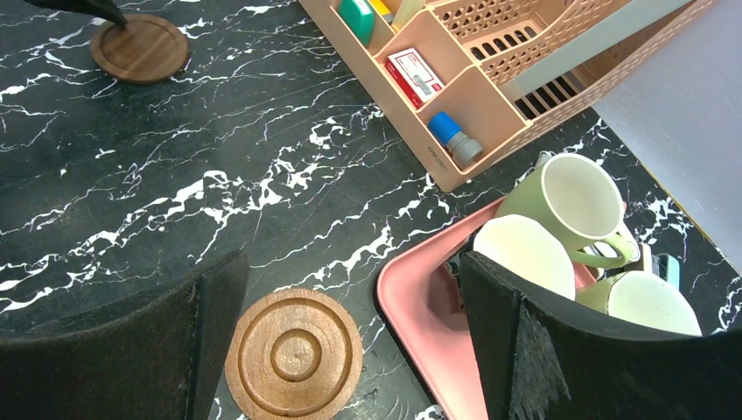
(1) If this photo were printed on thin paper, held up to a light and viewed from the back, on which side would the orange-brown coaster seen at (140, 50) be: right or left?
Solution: right
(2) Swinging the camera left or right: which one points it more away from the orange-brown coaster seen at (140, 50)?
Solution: right
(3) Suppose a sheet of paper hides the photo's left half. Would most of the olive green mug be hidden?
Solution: no
